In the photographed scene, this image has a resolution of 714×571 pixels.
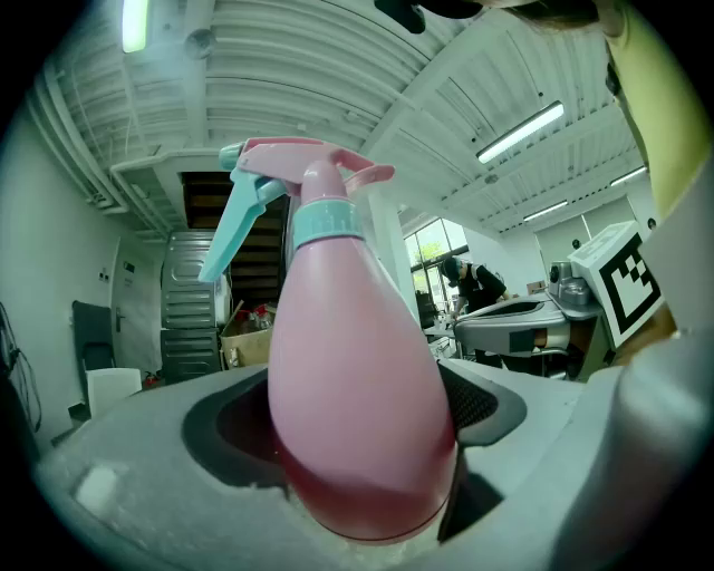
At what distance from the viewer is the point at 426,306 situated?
255.7cm

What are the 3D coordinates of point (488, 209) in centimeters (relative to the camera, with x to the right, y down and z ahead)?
(279.7, -161.0, 293.2)

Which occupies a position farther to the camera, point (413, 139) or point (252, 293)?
point (252, 293)

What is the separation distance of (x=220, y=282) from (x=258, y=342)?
719 millimetres

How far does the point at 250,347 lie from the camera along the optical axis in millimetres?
953

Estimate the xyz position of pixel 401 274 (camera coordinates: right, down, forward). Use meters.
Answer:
(0.443, -0.090, 1.715)

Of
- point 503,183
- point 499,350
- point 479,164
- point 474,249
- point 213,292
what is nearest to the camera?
point 499,350

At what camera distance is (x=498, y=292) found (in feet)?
3.512

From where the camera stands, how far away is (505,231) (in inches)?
154.72

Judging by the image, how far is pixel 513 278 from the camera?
3848mm

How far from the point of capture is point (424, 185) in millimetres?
2274

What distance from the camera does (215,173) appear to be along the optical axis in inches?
52.82

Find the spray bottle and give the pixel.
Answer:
[354,390]

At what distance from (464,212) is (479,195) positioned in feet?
2.030

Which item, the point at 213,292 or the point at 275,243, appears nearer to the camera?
the point at 213,292

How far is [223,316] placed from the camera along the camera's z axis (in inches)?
45.74

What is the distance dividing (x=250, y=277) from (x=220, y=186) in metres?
1.464

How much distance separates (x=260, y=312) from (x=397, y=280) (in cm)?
131.1
